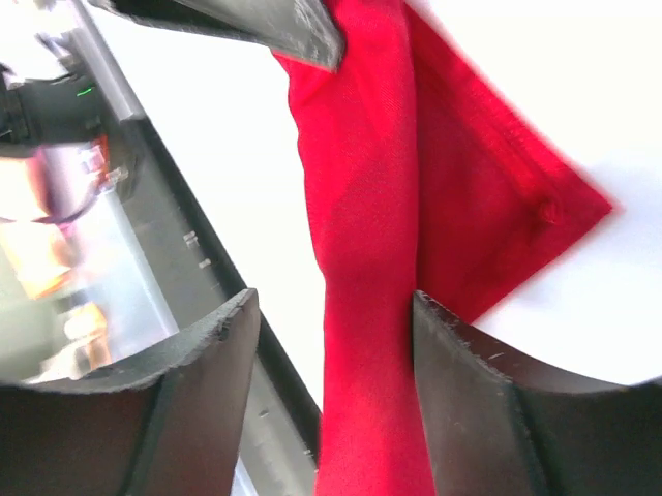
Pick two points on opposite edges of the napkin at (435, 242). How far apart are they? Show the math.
Actual size ≈ 9.6 cm
Endpoints: (315, 254), (593, 227)
Size in the image = √((593 - 315)² + (254 - 227)²) = 279 px
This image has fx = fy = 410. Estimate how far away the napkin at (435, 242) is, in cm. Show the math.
Depth = focal length × actual size / size in the image = 410 × 9.6 / 279 = 14.1 cm
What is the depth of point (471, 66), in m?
0.145
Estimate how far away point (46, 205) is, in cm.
73.2
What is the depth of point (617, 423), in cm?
4.3
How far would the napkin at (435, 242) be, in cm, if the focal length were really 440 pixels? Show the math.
Depth = focal length × actual size / size in the image = 440 × 9.6 / 279 = 15.1 cm
